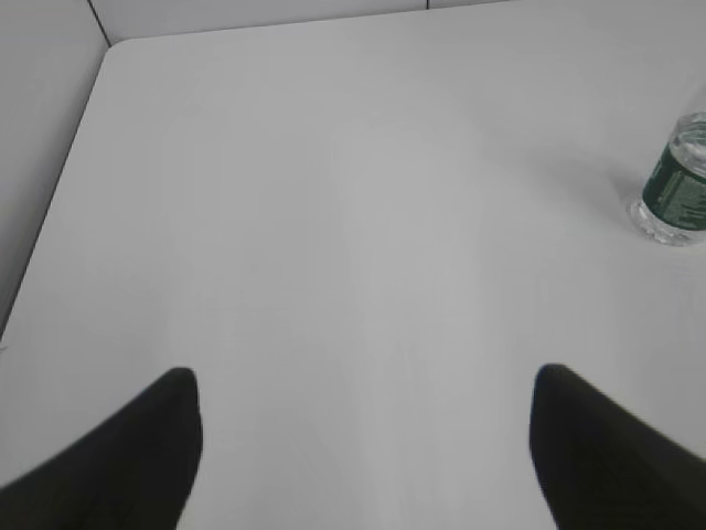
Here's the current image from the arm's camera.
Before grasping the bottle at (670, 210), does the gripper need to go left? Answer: nope
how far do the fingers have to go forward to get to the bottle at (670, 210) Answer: 27.8 cm
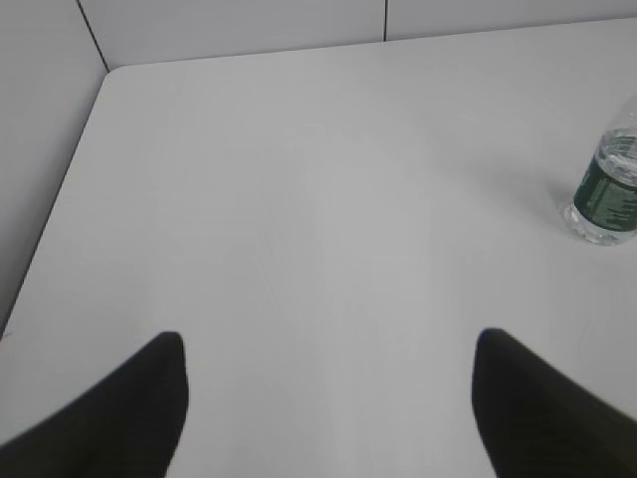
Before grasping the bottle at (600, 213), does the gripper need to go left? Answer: nope
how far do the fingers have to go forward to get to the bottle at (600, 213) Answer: 27.9 cm
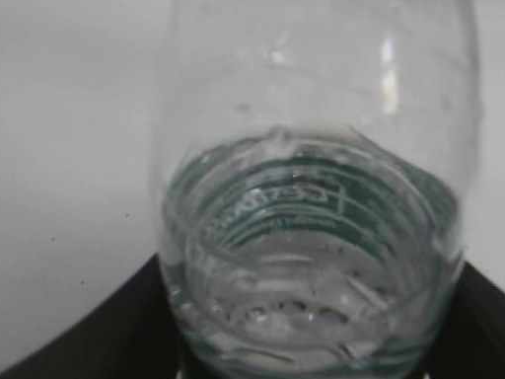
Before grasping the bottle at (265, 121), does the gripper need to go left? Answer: yep
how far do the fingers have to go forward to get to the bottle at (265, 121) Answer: 17.3 cm
